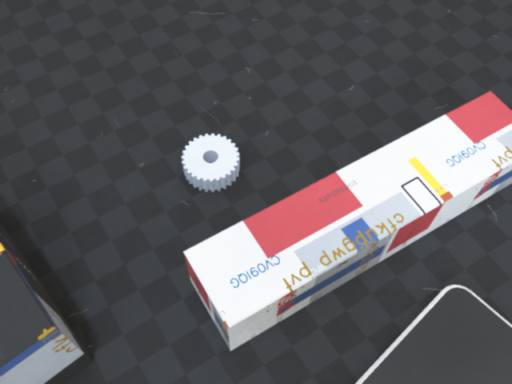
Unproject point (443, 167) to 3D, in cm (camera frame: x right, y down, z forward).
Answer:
(10.0, -1.3, 28.0)

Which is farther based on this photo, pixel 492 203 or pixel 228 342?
pixel 492 203

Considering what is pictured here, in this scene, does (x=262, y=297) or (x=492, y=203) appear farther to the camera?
(x=492, y=203)

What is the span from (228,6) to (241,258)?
0.758 ft

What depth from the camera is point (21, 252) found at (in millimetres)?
298

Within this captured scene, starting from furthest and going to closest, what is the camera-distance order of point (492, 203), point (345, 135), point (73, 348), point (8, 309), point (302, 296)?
point (345, 135) > point (492, 203) > point (302, 296) > point (73, 348) > point (8, 309)

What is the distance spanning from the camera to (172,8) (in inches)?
15.83

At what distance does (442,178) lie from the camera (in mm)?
276

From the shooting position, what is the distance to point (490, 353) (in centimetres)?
26.4

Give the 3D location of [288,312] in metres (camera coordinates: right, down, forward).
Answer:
(0.017, 0.062, 0.273)

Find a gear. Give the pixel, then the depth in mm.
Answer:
(207,154), 323 mm

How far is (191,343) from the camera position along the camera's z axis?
10.74 inches

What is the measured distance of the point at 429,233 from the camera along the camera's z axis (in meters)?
0.307

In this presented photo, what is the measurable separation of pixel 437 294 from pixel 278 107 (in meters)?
0.155

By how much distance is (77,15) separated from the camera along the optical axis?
15.64 inches

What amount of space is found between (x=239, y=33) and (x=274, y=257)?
20.3cm

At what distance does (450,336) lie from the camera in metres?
0.268

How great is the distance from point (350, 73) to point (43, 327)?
258 millimetres
